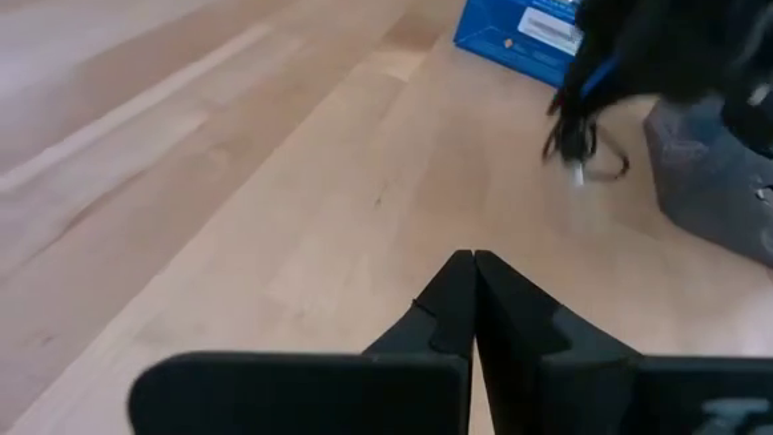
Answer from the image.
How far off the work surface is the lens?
The camera is at 19.3 cm.

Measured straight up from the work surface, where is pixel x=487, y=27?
Its height is 3.0 cm.

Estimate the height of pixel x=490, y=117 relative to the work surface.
Its height is 0.0 cm.

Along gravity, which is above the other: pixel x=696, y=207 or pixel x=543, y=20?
It's pixel x=543, y=20.

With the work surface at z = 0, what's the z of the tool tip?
The tips are 10.8 cm up.

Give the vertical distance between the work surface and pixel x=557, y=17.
Its height is 6.4 cm.

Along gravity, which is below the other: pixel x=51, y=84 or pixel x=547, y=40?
It's pixel x=51, y=84.

